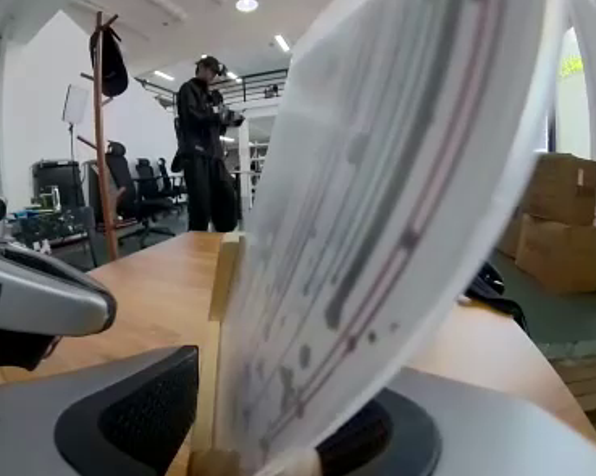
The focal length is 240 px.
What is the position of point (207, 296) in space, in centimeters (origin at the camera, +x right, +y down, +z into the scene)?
(-18.1, 12.2, 46.9)

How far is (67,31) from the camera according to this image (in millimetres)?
1719

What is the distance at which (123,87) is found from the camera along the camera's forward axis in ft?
2.359

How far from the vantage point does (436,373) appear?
291mm

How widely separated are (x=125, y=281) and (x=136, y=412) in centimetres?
58.2

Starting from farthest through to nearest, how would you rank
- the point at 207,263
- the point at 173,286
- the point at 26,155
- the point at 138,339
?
the point at 26,155
the point at 207,263
the point at 173,286
the point at 138,339

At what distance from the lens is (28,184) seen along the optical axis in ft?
5.340

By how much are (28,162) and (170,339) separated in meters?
3.157

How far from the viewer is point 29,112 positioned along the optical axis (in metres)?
1.495

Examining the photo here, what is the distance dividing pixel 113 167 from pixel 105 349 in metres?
2.410

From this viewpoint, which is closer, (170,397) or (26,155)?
(170,397)

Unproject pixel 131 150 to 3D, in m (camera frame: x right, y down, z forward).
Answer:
(-2.701, -1.453, 3.263)

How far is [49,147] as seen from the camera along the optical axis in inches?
72.25

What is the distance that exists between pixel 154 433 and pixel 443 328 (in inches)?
17.45

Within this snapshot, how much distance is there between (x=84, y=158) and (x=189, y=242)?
3157 millimetres

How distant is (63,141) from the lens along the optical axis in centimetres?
202.5

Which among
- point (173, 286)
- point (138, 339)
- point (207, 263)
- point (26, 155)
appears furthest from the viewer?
point (26, 155)

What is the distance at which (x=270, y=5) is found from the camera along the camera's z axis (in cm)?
371.7

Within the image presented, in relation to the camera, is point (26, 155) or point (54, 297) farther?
point (26, 155)

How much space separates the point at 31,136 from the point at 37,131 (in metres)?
0.109

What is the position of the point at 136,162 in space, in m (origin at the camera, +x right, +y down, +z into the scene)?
(-2.653, -1.274, 3.361)

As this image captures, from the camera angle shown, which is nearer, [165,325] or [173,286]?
[165,325]

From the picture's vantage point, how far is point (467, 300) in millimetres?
462
